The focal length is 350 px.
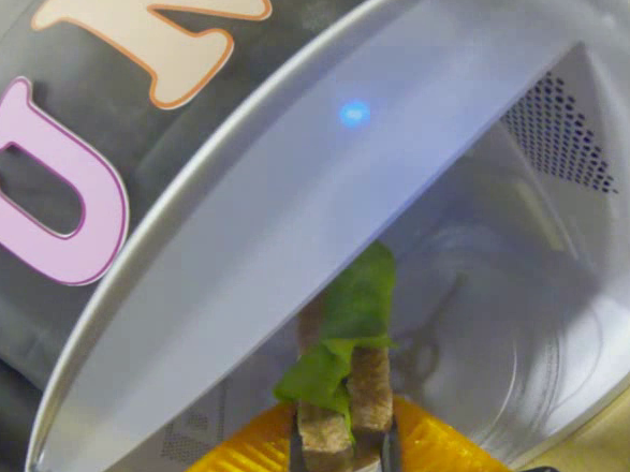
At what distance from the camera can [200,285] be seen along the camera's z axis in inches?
2.48

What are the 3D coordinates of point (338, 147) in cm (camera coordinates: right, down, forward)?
(0.4, -1.7, 5.6)

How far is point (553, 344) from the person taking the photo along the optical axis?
165 millimetres

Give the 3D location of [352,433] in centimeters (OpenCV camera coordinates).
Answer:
(1.2, 7.6, 9.7)

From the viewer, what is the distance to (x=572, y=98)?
7.1 centimetres

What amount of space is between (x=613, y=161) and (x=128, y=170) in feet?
1.35

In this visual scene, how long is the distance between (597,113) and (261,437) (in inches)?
6.05

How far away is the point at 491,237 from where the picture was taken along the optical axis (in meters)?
0.26

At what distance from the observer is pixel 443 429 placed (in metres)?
0.09

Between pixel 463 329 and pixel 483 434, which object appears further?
pixel 463 329

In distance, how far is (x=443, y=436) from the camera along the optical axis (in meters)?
0.09

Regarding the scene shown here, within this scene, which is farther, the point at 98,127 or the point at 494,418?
the point at 98,127

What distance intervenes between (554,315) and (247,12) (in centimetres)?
43.2

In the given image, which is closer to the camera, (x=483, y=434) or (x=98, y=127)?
(x=483, y=434)

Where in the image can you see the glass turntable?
(518, 362)

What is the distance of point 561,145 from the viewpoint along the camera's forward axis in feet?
0.32

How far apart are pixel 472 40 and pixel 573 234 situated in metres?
0.15

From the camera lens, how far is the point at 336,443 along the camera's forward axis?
3.66 inches
